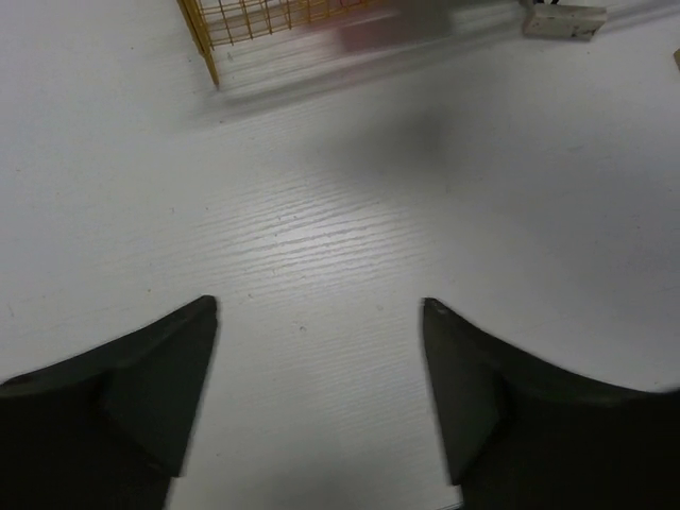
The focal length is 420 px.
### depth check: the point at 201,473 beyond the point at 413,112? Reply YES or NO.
NO

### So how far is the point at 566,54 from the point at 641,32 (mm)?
64 mm

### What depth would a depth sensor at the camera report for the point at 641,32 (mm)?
326 mm

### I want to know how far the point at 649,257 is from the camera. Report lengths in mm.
295 mm

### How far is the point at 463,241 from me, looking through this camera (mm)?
295 mm

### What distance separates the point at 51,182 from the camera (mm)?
300 mm

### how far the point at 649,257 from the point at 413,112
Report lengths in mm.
199 mm

